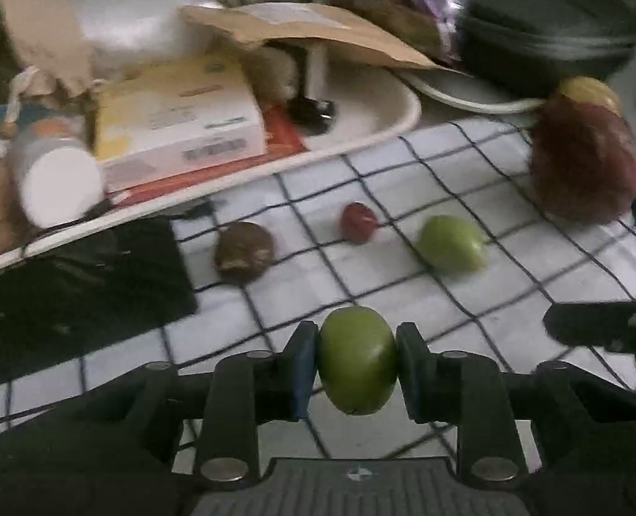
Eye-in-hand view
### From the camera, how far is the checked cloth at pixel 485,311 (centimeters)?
21.8 centimeters

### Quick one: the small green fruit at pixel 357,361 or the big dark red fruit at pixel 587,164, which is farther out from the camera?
the big dark red fruit

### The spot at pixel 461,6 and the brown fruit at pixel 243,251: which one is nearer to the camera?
the brown fruit at pixel 243,251

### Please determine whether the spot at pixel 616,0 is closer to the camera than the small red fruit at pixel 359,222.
no

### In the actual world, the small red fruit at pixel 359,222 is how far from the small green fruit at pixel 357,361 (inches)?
4.8 inches

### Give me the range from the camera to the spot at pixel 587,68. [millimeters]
302 millimeters

